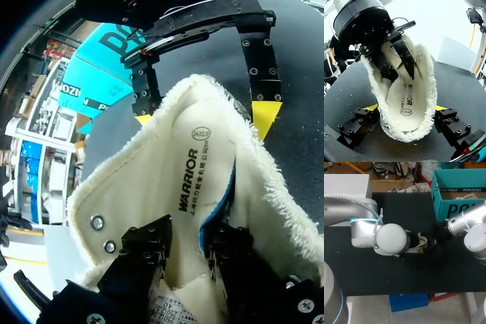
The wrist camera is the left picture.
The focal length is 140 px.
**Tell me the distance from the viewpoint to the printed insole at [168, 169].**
10.8 centimeters

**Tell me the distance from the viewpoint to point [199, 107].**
10.2 centimeters

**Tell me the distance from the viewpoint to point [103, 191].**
8.0 centimeters

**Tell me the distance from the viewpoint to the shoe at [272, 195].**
4.8 centimeters

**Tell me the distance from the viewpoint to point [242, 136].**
7.2 centimeters

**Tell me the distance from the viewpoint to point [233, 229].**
7.3 centimeters

